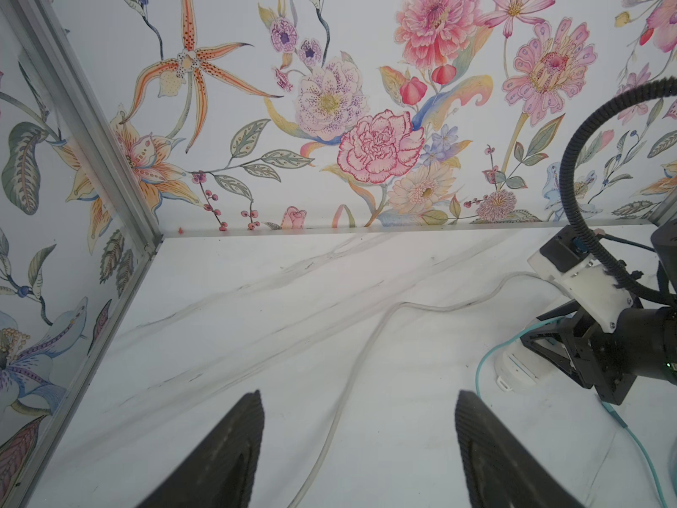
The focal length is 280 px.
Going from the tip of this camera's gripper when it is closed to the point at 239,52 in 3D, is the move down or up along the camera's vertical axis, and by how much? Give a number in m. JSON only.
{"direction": "up", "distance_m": 0.313}

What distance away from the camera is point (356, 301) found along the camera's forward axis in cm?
46.6

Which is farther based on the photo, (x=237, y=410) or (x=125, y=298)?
(x=125, y=298)

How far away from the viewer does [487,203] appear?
1.998ft

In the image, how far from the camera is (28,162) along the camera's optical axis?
0.371m

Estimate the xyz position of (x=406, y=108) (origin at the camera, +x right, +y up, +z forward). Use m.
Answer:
(0.117, 0.230, 0.468)

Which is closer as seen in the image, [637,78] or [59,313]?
[59,313]

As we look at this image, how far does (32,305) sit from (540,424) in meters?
0.638

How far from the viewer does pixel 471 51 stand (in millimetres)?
419

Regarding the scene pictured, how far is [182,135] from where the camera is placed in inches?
18.79

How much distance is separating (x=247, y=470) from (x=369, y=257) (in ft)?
1.507

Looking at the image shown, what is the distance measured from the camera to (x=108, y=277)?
49.7cm

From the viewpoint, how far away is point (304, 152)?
508 millimetres

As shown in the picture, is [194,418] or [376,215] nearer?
[194,418]

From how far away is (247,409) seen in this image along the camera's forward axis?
88 mm

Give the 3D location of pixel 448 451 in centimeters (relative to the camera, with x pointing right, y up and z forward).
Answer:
(12.8, -21.3, 32.4)

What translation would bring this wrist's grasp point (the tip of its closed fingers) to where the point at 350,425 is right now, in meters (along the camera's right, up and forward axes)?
(0.007, -0.142, 0.247)

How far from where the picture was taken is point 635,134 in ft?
1.726

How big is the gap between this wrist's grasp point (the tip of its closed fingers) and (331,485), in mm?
275

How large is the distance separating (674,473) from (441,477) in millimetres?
278

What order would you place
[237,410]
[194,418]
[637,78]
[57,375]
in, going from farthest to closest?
[637,78] → [57,375] → [194,418] → [237,410]

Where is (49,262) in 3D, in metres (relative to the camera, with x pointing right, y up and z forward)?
(-0.368, -0.010, 0.397)

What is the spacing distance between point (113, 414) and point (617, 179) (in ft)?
3.220

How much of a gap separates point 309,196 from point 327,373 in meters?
0.313

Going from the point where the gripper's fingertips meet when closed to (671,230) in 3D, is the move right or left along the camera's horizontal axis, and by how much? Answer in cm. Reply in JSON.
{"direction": "right", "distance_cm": 23.5}

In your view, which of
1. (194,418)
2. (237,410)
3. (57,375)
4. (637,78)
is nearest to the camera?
(237,410)

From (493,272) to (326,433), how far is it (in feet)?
1.276
